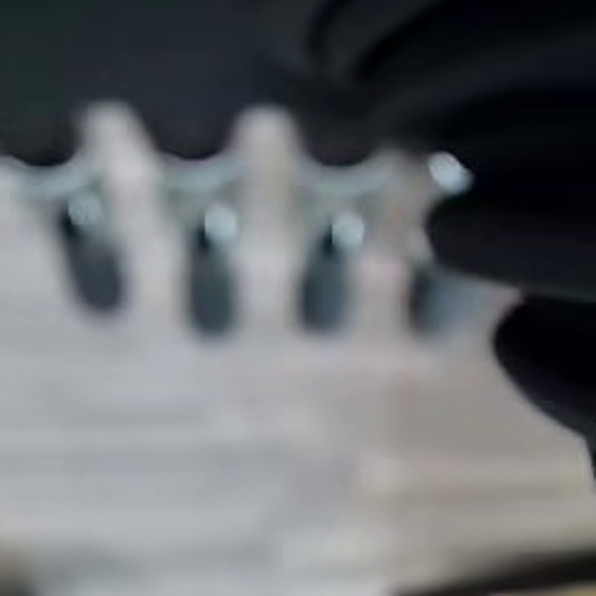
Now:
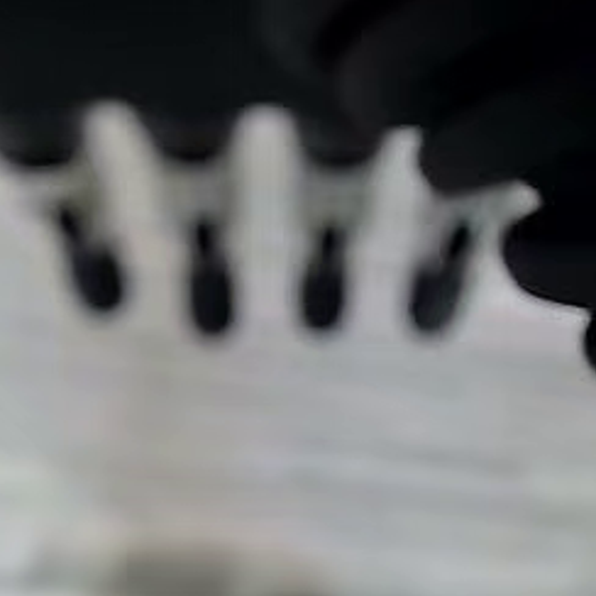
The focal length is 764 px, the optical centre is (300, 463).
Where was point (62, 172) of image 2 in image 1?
on the gripper
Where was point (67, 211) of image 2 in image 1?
on the gripper
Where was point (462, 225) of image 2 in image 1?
moved
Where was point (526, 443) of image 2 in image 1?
[204, 395]
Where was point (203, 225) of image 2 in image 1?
on the gripper
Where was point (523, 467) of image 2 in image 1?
[204, 418]
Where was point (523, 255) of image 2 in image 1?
on the gripper
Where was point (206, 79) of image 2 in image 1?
on the gripper
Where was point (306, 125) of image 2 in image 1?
on the gripper
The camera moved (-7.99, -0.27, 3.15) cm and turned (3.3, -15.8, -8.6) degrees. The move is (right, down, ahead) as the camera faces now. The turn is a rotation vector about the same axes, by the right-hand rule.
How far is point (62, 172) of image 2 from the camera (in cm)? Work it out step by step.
Same point in image 1: it moves with the camera, so can't triangulate
Depth by eye ≈ 12.4 cm
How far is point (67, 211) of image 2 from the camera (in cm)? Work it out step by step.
Same point in image 1: it moves with the camera, so can't triangulate
Depth by eye ≈ 13.3 cm
